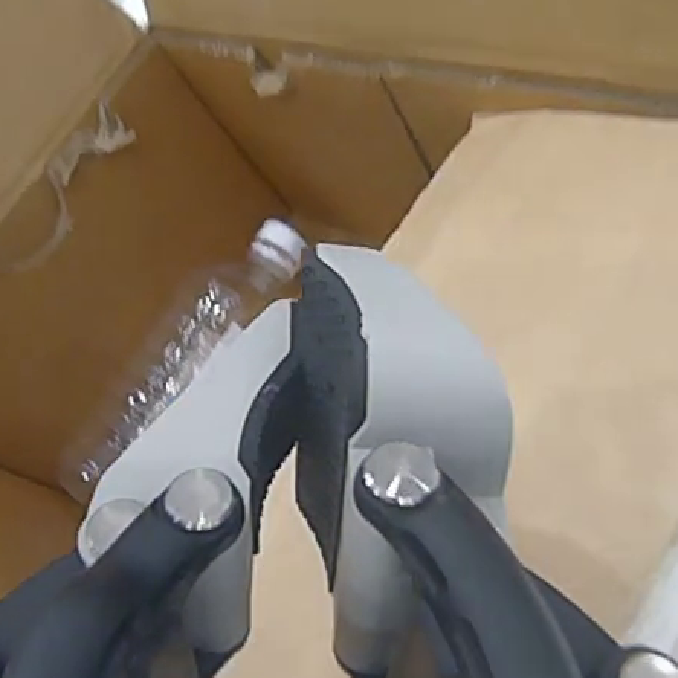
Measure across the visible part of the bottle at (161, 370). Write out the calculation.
Real size ≈ 18.6 cm
Edges: (61, 480), (292, 228)
Size in the image = sqrt((292 - 61)^2 + (480 - 228)^2) = 342 px
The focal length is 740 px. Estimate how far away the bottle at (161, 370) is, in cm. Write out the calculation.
Depth = focal length * real size / size in the image = 740 * 18.6 / 342 = 40.2 cm
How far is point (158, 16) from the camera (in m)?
0.351
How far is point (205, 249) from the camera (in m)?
0.422
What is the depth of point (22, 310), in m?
0.362
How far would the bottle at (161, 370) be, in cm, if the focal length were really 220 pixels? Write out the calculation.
Depth = focal length * real size / size in the image = 220 * 18.6 / 342 = 12.0 cm
